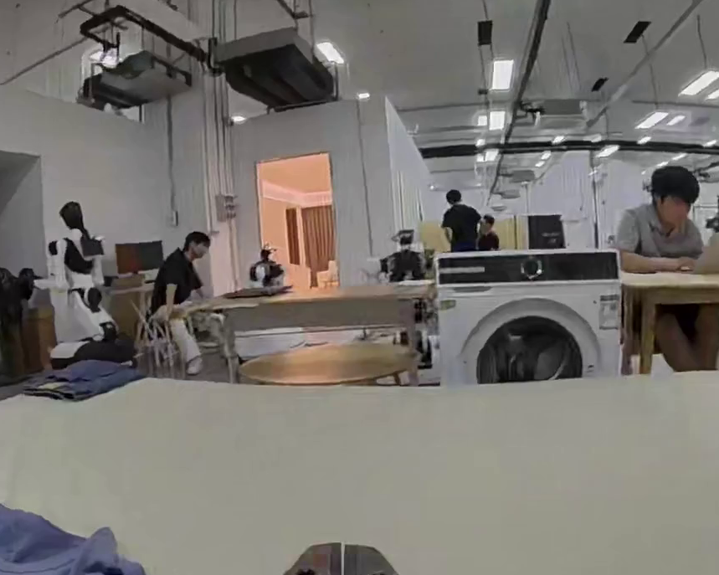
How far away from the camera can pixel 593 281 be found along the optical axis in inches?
53.25

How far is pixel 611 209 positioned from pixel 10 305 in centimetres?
934.5

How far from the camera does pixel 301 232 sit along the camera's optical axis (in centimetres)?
681.9

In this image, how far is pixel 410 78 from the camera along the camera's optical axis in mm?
8587

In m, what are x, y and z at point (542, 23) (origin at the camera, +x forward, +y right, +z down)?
(5.184, 2.297, -3.350)

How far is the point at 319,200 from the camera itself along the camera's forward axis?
6.755 metres

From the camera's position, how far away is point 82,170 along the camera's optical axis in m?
4.911

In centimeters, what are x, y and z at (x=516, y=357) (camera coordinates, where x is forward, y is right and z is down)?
(146.1, 50.2, 21.7)

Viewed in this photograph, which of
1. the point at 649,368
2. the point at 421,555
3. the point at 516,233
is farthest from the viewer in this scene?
the point at 516,233

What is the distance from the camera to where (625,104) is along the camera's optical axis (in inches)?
308.92

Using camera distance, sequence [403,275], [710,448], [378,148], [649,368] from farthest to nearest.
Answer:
1. [378,148]
2. [403,275]
3. [649,368]
4. [710,448]

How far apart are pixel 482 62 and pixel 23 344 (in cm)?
864.3

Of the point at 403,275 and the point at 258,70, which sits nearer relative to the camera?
the point at 403,275

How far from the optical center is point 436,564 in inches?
15.02

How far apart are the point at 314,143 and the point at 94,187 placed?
301.3 centimetres

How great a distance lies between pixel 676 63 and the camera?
7.172 metres

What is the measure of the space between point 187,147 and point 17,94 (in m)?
2.496

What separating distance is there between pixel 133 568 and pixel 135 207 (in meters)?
6.189

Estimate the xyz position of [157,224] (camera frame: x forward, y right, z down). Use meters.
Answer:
(6.108, -2.735, -0.902)

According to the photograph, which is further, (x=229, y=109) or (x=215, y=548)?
(x=229, y=109)

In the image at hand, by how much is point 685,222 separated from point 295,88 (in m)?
5.141

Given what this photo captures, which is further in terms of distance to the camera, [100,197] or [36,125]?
[100,197]

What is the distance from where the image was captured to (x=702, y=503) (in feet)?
1.337
